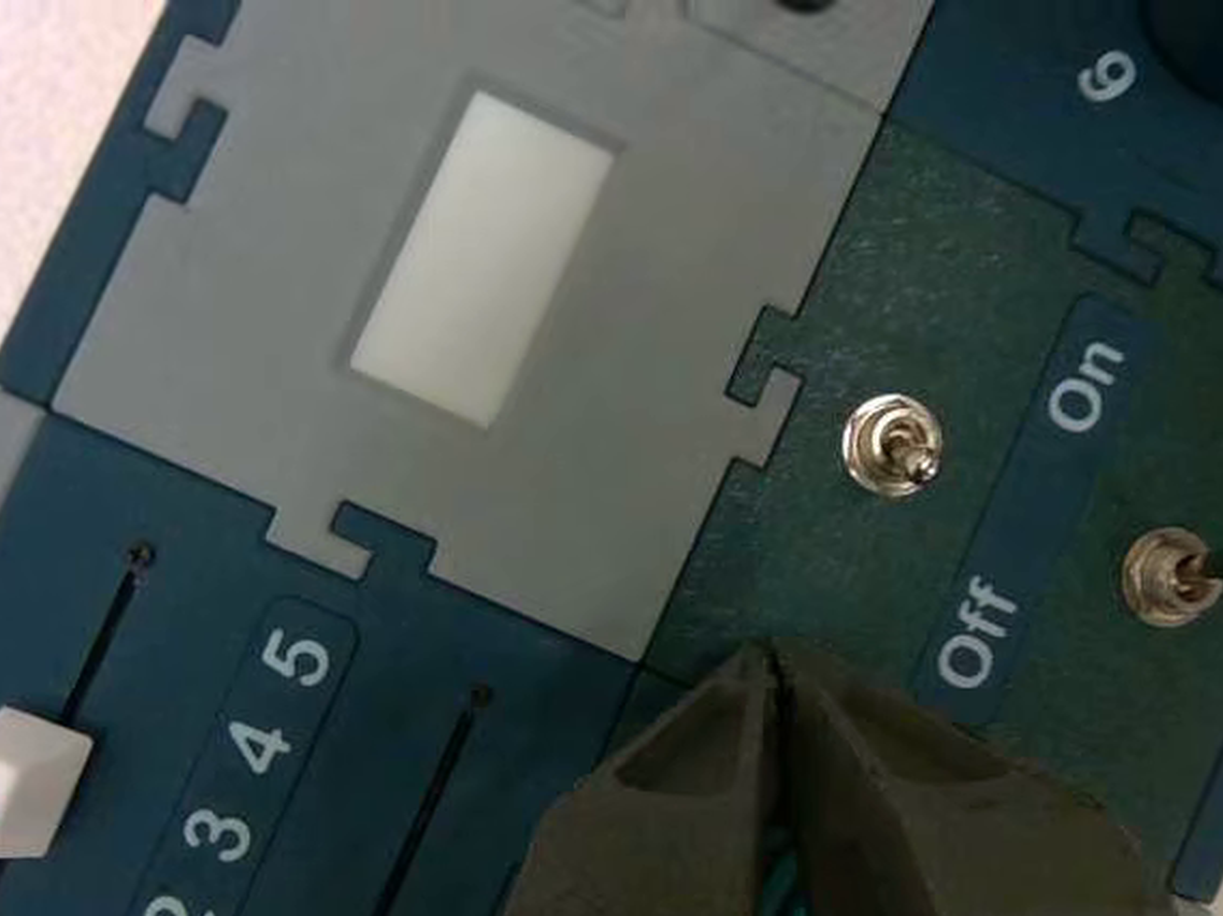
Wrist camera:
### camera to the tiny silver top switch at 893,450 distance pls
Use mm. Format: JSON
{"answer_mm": 154}

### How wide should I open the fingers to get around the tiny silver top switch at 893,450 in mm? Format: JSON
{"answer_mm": 17}

